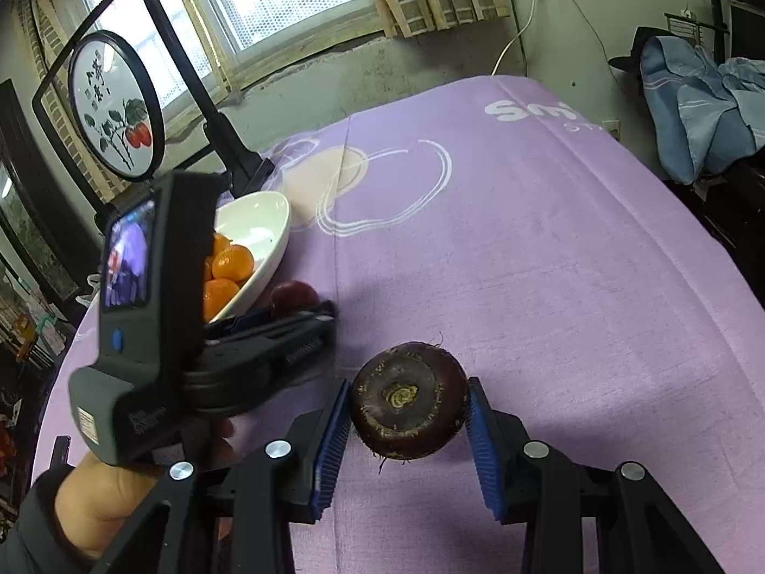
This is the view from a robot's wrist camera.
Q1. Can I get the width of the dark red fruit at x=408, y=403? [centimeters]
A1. 3.9 cm

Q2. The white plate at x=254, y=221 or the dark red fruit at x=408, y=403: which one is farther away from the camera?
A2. the white plate

